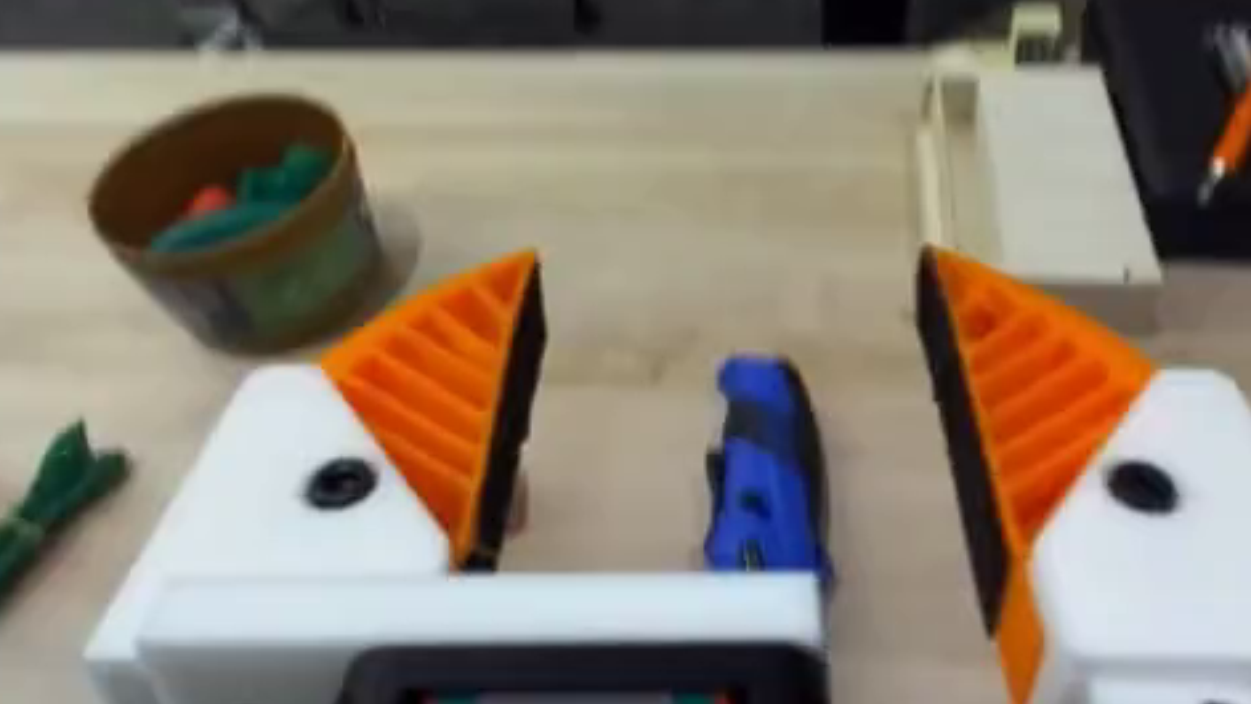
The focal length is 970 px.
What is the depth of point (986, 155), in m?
0.57
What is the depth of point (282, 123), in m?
0.59
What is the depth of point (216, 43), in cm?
204.9
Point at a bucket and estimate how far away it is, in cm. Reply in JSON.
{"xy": [264, 288], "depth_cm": 51.8}
